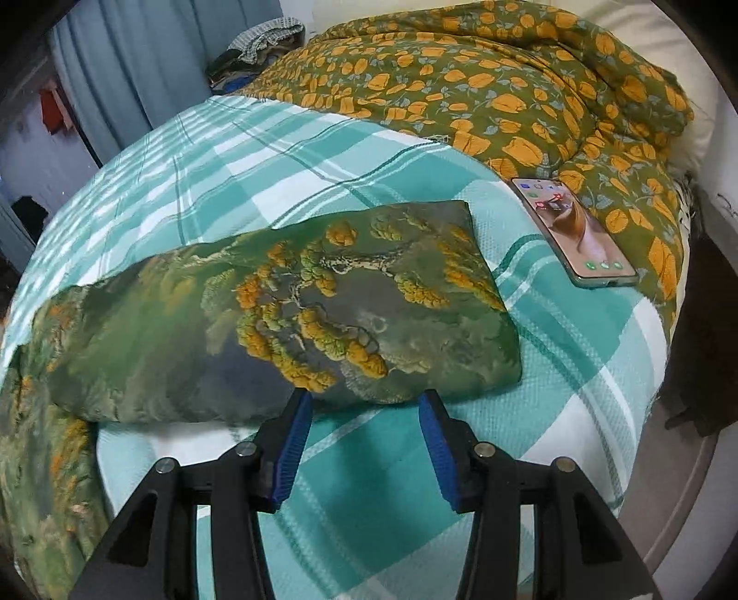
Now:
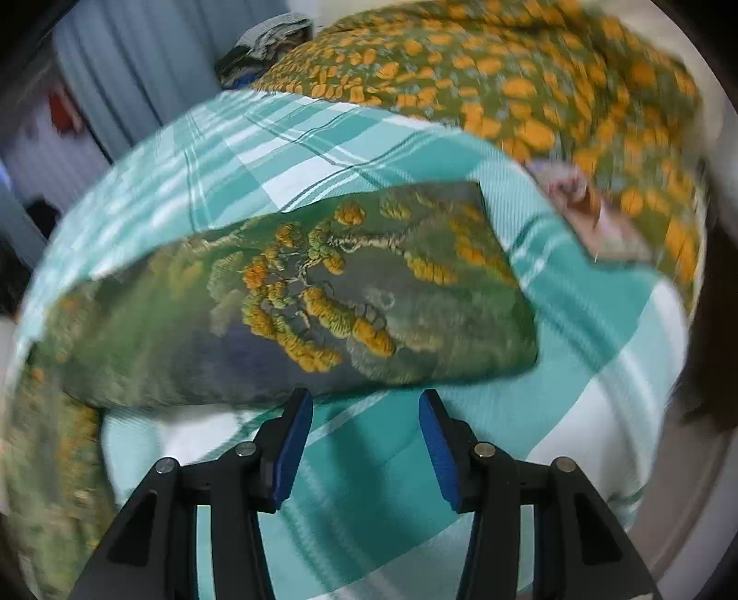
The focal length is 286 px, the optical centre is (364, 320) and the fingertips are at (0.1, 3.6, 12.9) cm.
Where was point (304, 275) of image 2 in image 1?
[297, 296]
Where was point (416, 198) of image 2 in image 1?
[406, 219]
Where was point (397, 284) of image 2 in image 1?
[388, 308]
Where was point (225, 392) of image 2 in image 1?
[222, 410]
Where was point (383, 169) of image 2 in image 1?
[373, 186]
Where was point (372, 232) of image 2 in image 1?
[364, 254]
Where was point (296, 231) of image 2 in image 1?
[288, 250]
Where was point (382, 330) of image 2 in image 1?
[374, 353]
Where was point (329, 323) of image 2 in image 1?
[323, 346]
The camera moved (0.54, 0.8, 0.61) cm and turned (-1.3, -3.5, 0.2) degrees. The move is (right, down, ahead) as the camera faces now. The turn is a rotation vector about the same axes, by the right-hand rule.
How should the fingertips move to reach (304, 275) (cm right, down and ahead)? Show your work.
Match in image 1: (297, 296)
Lens distortion: small
Corrected for the turn = (297, 296) rotated by (1.3, 3.5, -0.2) degrees = (315, 290)
Parallax in y = 290 - 275 = 15 px
Pixels from centre = 290 - 320 = -30 px
Depth = (focal length * move down - pixels from centre * move ahead) / parallax = (286 * 0.8 - (-30) * 0.61) / 15 = (228.8 - (-18.3)) / 15 = 247.1 / 15 = 16.5 cm
Right of the camera: about -3.6 cm
Down from the camera: about -2.7 cm
Offset = (right, down, depth) - fingertips = (-3.6, -2.7, 16.5) - (0.1, 3.6, 12.9) = (-3.7, -6.3, 3.6) cm
Would the fingertips close on that exact spot? no
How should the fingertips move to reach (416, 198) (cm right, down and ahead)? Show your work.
Match in image 1: (406, 219)
Lens distortion: too large to triangulate
Depth: about 18.2 cm
Right of the camera: about 3.6 cm
Down from the camera: about -8.4 cm
Offset = (right, down, depth) - fingertips = (3.6, -8.4, 18.2) - (0.1, 3.6, 12.9) = (3.5, -12.0, 5.3) cm
Would the fingertips close on that exact spot? no
